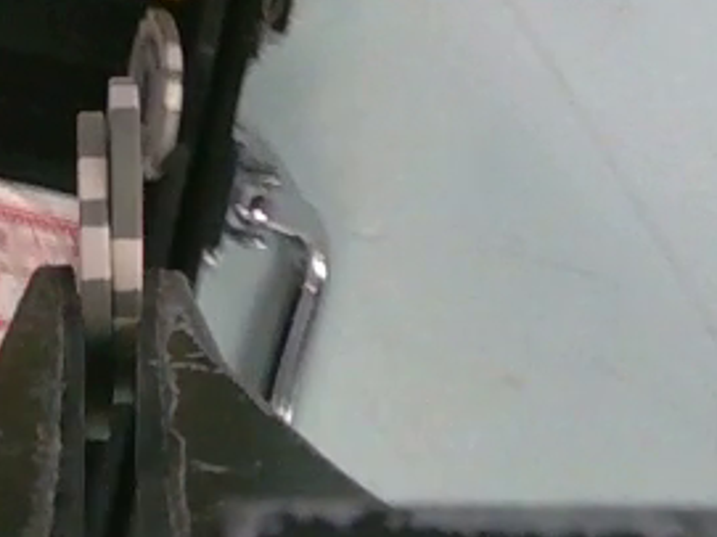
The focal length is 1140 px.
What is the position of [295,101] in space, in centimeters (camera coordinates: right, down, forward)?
(-1.7, -4.3, 29.7)

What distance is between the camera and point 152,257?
24.8 centimetres

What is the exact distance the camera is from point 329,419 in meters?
0.30

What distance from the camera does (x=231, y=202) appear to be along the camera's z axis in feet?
0.85

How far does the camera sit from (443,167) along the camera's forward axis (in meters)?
0.31

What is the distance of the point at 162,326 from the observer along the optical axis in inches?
4.54

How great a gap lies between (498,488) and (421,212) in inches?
2.90

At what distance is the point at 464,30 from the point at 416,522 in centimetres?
28.1

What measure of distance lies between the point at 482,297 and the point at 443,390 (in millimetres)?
26

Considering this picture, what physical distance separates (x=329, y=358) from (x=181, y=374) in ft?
0.66

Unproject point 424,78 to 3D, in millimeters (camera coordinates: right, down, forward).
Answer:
(16, -50, 305)

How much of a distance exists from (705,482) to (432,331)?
0.08 m

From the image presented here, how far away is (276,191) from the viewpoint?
0.28 m

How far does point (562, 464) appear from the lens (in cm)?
31.7

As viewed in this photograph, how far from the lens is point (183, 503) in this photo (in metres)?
0.07

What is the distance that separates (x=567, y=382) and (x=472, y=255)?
41 millimetres

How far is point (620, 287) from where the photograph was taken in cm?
31.9

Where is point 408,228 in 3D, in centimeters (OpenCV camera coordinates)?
(1.2, -1.1, 30.5)
